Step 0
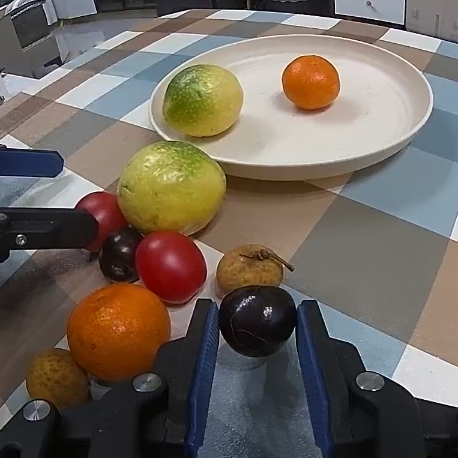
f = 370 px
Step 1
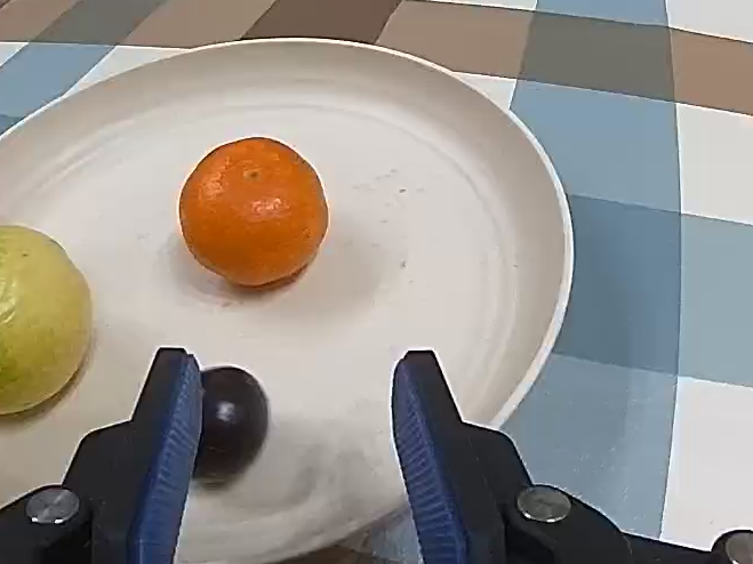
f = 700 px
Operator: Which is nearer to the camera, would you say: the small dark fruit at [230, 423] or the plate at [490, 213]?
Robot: the small dark fruit
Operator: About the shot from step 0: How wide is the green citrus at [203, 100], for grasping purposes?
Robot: roughly 0.051 meters
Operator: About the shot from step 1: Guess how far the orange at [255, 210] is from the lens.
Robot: roughly 0.181 meters
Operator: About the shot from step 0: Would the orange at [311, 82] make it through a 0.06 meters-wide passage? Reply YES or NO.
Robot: YES
